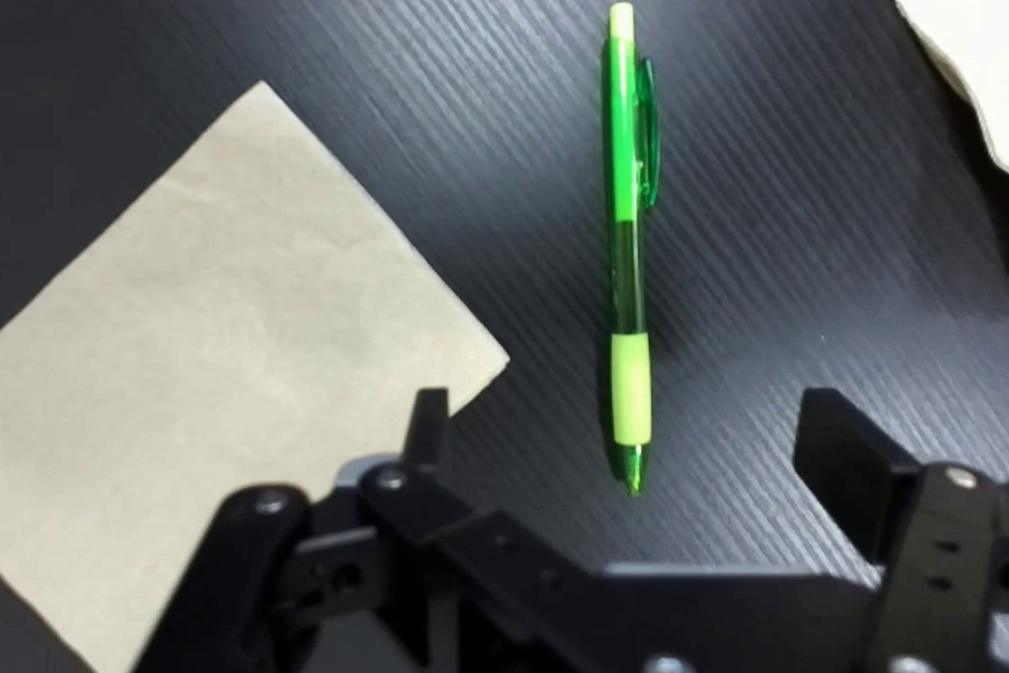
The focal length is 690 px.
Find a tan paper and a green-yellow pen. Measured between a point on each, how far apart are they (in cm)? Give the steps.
Tan paper: pixel (198, 308), depth ≈ 20.0 cm
Green-yellow pen: pixel (631, 392), depth ≈ 19.2 cm
Offset across the image ≈ 12.7 cm
Depth offset = 20.0 − 19.2 = 0.8 cm
Distance = √(offset across the image² + depth offset²) = √(12.7² + 0.8²) = 12.7 cm
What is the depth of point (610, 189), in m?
0.188
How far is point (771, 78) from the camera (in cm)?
18.5
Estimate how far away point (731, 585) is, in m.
0.094
